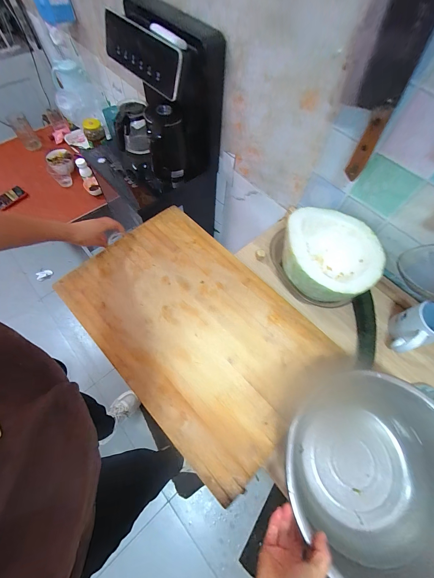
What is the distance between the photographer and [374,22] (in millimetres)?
330

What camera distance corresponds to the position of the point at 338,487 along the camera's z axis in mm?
412

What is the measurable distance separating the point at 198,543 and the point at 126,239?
1136mm

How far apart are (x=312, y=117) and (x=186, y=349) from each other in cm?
55.0

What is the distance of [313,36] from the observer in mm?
489

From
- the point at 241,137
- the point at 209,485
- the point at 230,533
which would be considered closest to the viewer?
the point at 209,485

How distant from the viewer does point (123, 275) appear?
0.56 m

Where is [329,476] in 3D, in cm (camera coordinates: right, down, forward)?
(19.7, 33.0, 42.0)

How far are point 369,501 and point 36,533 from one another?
48.2 centimetres

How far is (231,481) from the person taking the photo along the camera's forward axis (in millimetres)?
402

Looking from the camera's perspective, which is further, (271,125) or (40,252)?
(40,252)

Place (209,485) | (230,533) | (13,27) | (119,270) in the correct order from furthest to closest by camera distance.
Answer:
(13,27)
(230,533)
(119,270)
(209,485)

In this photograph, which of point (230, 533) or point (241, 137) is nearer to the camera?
point (241, 137)

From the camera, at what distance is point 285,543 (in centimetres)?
32.7

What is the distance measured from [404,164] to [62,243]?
1.51m

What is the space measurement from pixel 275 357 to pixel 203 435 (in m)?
0.20

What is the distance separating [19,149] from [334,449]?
163.9cm

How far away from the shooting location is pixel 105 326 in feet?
1.67

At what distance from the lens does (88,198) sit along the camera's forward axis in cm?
105.1

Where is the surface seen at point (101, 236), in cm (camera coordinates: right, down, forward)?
(-28.4, -12.8, 58.7)

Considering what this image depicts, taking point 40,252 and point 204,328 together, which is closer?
point 204,328

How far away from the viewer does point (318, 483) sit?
40.2cm

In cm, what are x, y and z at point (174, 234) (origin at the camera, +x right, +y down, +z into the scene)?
(-11.0, -14.0, 61.1)
